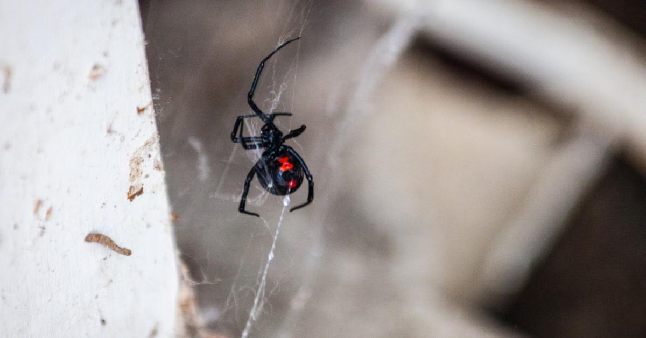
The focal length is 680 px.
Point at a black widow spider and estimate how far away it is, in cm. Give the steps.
Location: (275, 154)
Edge pixels: (261, 61), (289, 211)
Size in pixels = √((289 − 261)² + (211 − 61)²) = 153 px
Physical size ≈ 3.0 cm
Distance from the camera = focal length × physical size ÷ size in pixels = 680 × 3.0 ÷ 153 = 13.3 cm
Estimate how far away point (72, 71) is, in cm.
8.2
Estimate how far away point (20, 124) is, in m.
0.078
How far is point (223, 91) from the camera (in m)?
0.155
